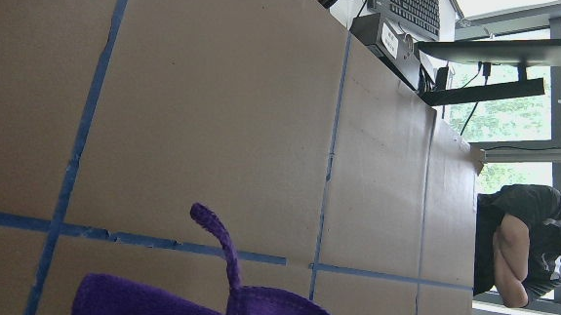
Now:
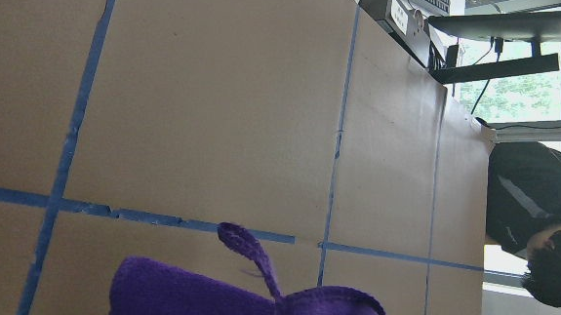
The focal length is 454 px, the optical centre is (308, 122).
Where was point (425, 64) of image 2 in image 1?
[415, 87]
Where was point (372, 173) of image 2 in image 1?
[362, 194]
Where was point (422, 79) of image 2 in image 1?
[412, 102]
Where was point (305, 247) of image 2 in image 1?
[296, 268]
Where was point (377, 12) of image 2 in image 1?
[367, 37]
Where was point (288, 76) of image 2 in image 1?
[281, 102]
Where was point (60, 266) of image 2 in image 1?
[59, 289]
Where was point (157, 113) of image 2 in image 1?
[155, 140]
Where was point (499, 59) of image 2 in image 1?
[486, 82]
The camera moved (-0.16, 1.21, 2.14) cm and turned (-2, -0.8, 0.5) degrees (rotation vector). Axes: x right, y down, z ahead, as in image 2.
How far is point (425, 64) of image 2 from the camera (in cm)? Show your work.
In image 1: (415, 87)
Lens distortion: small
Without the rotation = (415, 87) rotated by (2, 0.8, -0.5) degrees = (422, 70)
Shift in y = 70 - 64 = 6 px, too small to triangulate
Estimated depth: about 109.6 cm
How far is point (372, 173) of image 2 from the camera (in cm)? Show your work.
In image 1: (362, 194)
Lens distortion: small
Without the rotation = (362, 194) rotated by (2, 0.8, -0.5) degrees = (369, 177)
Shift in y = 177 - 173 = 4 px, too small to triangulate
Estimated depth: about 78.9 cm
